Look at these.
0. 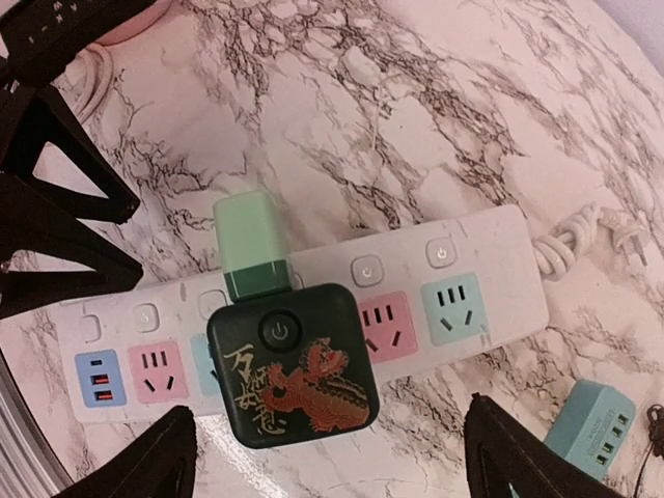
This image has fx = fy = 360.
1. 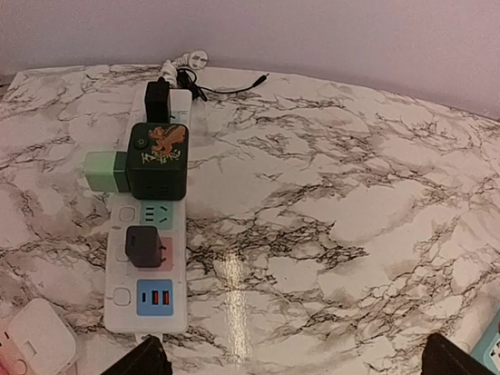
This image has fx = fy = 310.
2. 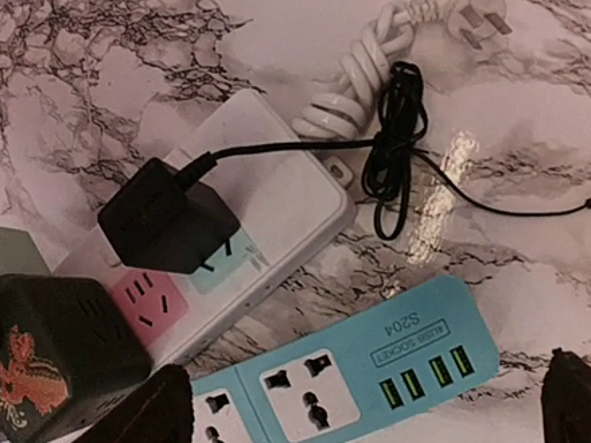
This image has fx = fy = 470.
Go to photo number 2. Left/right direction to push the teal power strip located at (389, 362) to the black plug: left.
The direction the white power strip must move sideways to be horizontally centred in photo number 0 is left.
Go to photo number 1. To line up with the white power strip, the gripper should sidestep left.
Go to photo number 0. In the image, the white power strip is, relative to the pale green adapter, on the right.
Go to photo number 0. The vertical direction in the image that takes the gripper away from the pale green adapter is down.
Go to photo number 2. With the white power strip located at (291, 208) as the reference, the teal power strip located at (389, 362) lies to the right in the picture.
